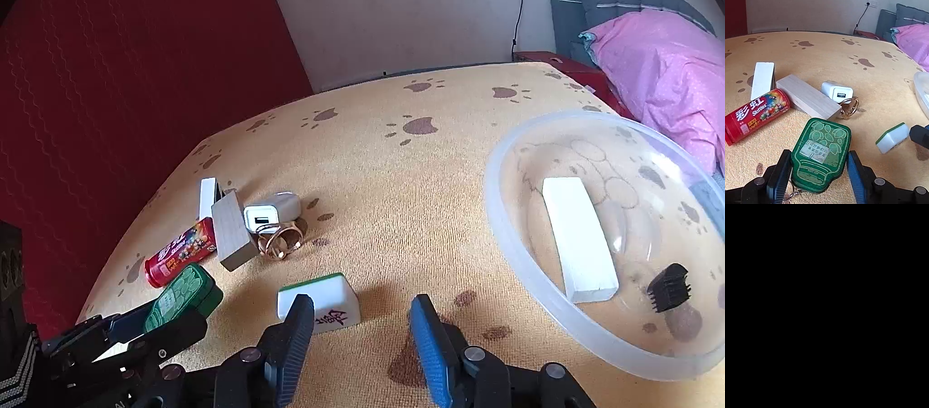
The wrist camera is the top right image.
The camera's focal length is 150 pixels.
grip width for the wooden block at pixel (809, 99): 3.4 cm
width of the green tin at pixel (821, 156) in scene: 4.1 cm
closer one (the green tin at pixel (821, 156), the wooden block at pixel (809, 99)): the green tin
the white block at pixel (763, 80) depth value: 19.5 cm
